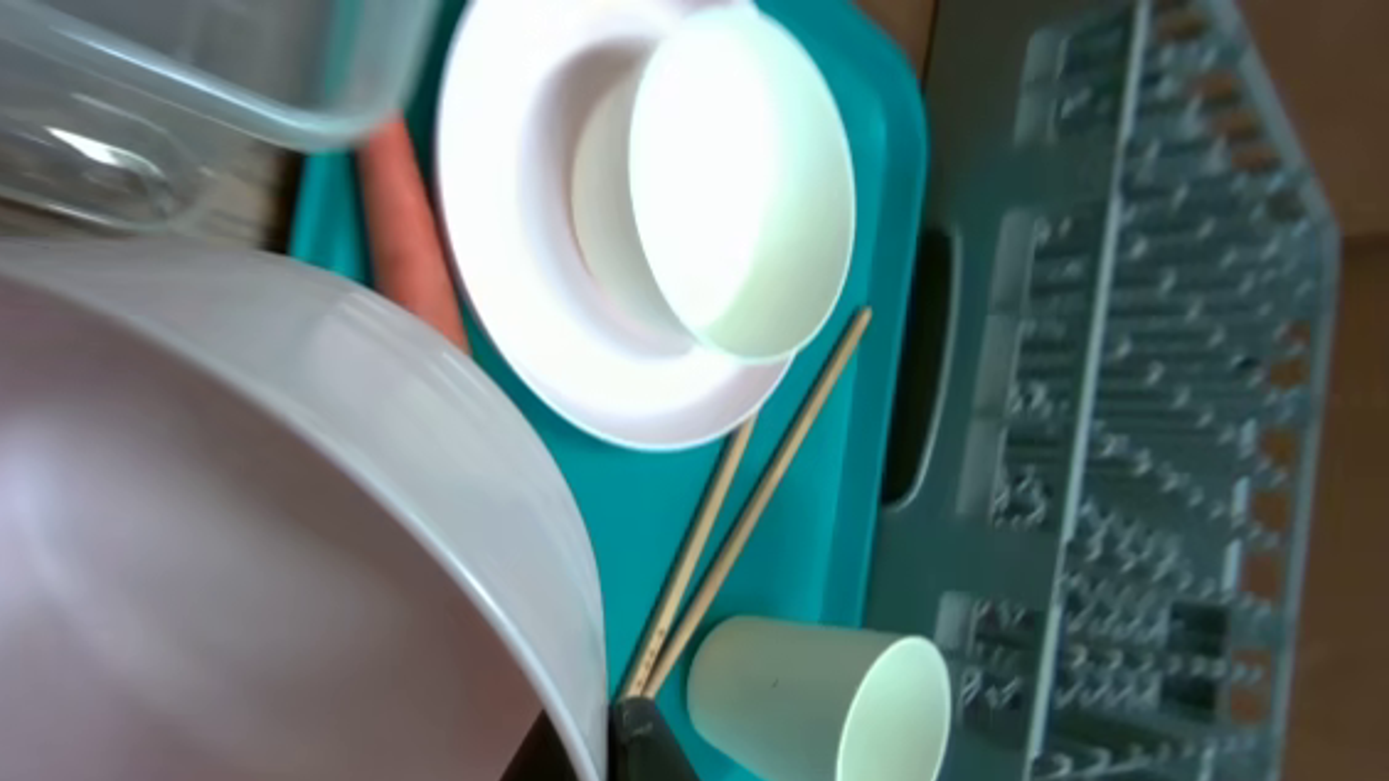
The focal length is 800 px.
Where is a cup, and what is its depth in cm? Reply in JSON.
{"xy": [816, 700], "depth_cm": 28.4}
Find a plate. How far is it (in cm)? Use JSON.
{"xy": [641, 385], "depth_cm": 30.8}
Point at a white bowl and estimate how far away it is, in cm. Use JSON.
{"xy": [712, 161], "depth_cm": 32.3}
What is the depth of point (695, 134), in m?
0.315
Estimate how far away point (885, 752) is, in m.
0.324
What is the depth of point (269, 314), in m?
0.081
